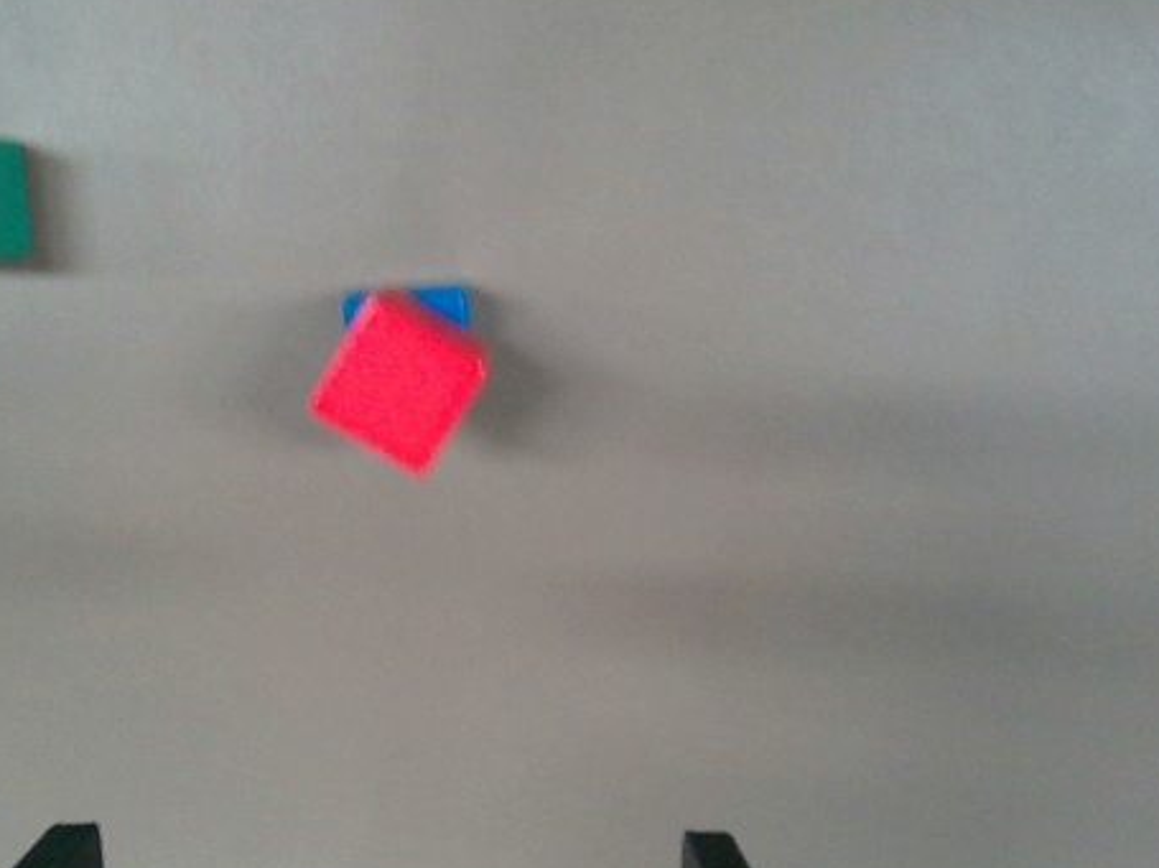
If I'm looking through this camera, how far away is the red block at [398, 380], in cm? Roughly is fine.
35 cm
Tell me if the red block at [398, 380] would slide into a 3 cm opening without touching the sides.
No
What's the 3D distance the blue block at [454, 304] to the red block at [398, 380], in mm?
59 mm
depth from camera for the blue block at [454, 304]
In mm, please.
395 mm
